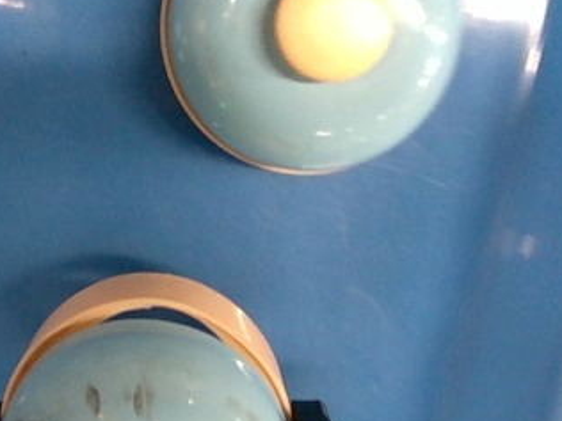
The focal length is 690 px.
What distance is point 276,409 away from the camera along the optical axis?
0.435 feet

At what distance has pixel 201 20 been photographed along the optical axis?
128mm

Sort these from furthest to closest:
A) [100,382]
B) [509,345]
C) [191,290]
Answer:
[509,345]
[191,290]
[100,382]

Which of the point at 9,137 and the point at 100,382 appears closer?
the point at 100,382

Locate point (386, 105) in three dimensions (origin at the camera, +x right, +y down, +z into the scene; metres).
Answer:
(0.020, -0.020, 0.133)

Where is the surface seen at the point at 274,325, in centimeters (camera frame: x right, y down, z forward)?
(-0.2, 2.9, 17.6)

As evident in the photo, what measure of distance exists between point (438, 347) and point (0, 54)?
13.0 cm

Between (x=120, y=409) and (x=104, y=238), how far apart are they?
2.26 inches

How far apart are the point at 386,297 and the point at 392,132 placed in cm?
5.4

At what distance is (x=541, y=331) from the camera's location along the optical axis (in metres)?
0.162

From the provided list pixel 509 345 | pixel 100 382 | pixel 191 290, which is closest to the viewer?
pixel 100 382

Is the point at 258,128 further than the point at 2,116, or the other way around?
the point at 2,116

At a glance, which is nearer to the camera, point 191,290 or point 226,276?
point 191,290

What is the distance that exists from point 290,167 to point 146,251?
0.048 m

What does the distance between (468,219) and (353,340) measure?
41 mm

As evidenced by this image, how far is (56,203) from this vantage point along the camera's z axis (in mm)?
164

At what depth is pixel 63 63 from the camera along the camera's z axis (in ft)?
0.513

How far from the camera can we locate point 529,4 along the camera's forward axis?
16.4cm

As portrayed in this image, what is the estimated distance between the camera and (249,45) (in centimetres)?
12.4

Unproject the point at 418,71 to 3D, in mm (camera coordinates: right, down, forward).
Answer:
(26, -26, 133)

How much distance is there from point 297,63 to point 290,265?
0.066 m

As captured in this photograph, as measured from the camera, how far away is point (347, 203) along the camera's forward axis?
171mm

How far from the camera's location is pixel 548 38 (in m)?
0.165
